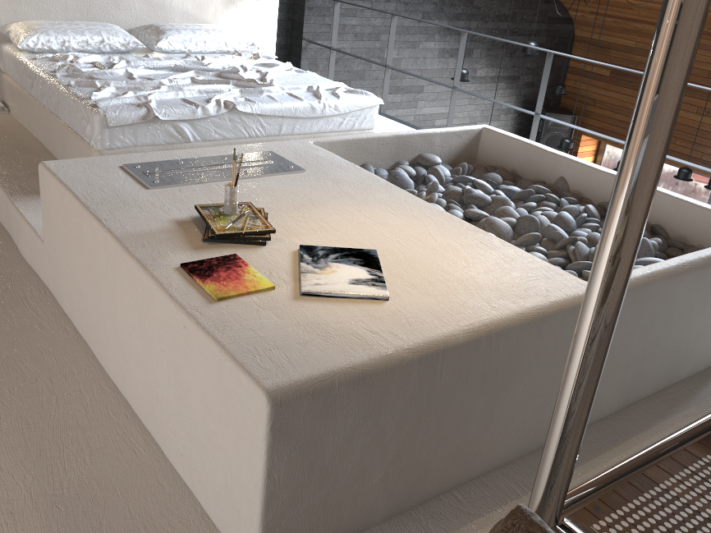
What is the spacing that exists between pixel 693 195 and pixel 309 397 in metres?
9.58

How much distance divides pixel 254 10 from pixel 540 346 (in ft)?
15.0

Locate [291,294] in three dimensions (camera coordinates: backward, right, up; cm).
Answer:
(-212, -19, -8)

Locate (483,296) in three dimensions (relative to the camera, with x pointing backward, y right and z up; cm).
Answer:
(-224, 39, -9)

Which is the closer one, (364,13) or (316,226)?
(316,226)

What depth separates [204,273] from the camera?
2157 mm

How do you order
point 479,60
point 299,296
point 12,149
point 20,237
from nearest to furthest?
1. point 299,296
2. point 20,237
3. point 12,149
4. point 479,60

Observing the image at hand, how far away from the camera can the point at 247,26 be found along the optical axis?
5961 millimetres

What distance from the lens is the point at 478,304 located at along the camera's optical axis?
7.20ft

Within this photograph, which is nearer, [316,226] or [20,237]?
[316,226]

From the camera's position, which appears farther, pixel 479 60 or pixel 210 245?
pixel 479 60

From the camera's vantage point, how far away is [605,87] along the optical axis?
10.2 metres

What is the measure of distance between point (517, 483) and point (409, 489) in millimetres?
424

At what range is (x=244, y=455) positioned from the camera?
5.92ft

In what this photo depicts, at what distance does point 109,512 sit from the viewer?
6.75 ft

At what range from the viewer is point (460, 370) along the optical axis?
6.74ft

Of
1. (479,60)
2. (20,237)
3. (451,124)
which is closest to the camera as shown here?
(20,237)

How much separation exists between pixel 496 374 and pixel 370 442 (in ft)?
1.55

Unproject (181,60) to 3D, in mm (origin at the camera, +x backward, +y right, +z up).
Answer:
(-4850, -1160, 1370)

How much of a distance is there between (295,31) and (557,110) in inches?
170

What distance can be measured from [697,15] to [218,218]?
223cm

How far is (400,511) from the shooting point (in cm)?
217

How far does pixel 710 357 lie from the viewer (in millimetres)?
3144
